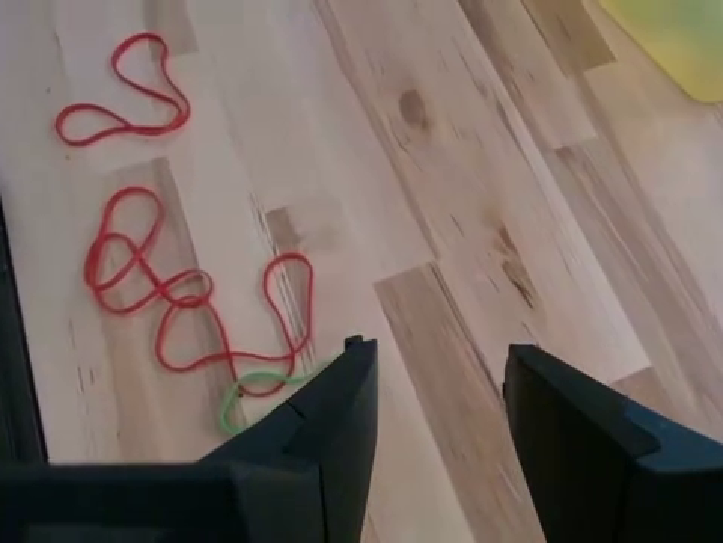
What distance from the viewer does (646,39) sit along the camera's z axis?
324 mm

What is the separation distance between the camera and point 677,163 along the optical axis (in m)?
0.30

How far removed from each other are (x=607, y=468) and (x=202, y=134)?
0.30 meters

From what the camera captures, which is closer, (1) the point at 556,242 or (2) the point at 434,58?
(1) the point at 556,242

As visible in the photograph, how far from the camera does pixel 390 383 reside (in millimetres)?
261

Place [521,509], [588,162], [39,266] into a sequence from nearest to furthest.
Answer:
1. [521,509]
2. [39,266]
3. [588,162]

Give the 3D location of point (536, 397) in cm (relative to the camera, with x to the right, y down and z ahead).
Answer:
(3.1, 2.2, 8.2)

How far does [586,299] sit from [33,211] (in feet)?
1.05

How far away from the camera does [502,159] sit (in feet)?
0.99

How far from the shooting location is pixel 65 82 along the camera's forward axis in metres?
0.32

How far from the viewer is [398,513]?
241mm

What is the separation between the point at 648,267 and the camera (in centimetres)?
28.0

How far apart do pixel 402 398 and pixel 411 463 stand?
0.03 m

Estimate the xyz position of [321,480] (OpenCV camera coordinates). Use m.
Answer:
(-0.005, 0.025, 0.059)

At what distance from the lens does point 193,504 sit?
0.119 feet

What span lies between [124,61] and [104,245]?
0.13 metres

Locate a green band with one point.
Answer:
(249, 398)

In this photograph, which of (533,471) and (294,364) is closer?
(533,471)
